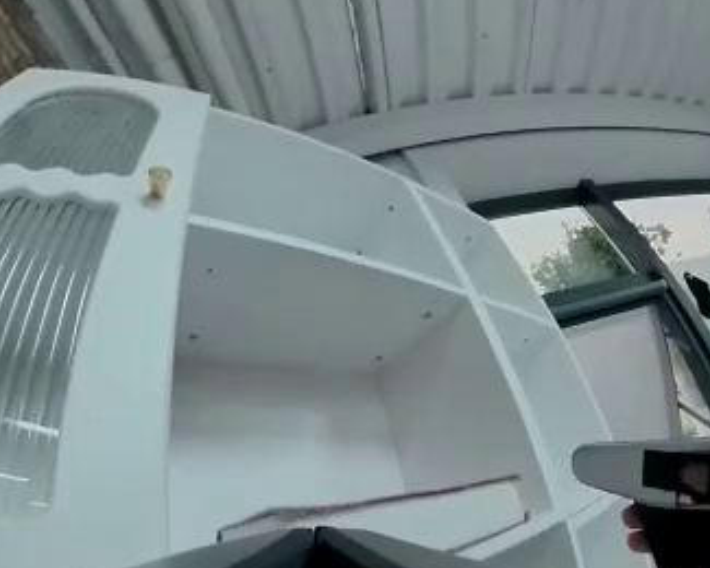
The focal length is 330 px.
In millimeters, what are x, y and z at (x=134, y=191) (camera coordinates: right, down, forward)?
(-196, -95, 269)

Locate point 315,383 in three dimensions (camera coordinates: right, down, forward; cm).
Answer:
(-6.7, 17.0, 54.7)

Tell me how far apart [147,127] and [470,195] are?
5.596 feet

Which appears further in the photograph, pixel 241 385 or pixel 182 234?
pixel 241 385

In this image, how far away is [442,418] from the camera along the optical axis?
0.484 m

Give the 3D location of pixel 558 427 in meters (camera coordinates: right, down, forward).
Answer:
(0.420, 0.265, 0.577)

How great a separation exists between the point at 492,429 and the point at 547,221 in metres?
1.769

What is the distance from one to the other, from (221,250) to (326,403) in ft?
1.069

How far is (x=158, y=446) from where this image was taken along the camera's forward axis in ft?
0.482

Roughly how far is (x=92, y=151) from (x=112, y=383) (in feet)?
0.947

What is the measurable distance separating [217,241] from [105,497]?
0.844 feet

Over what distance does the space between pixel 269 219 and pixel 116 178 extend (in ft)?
1.344

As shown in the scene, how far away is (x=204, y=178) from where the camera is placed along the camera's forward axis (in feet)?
1.878

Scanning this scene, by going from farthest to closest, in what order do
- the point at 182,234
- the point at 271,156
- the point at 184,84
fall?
1. the point at 184,84
2. the point at 271,156
3. the point at 182,234

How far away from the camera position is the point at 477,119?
5.233ft

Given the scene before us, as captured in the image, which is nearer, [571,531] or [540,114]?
[571,531]

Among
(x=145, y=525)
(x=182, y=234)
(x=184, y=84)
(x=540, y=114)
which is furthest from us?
(x=540, y=114)

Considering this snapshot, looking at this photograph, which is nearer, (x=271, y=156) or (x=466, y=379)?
(x=466, y=379)

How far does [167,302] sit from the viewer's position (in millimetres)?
213

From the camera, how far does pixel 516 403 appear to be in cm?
39.1

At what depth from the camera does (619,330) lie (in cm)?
132.4

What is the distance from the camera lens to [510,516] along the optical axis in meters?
0.257

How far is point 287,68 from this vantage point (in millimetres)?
1400
